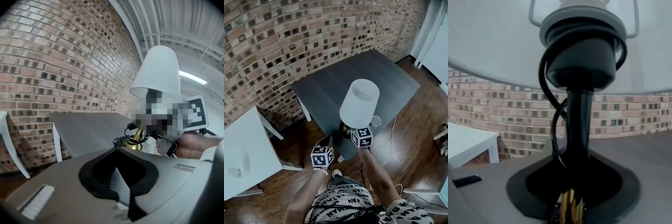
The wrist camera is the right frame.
The camera depth at point [614, 134] is seventy-one centimetres.
Going straight from point [479, 106] to point [507, 157] covers forty-six centimetres.
The picture puts point [491, 91] at a depth of seventy-three centimetres.
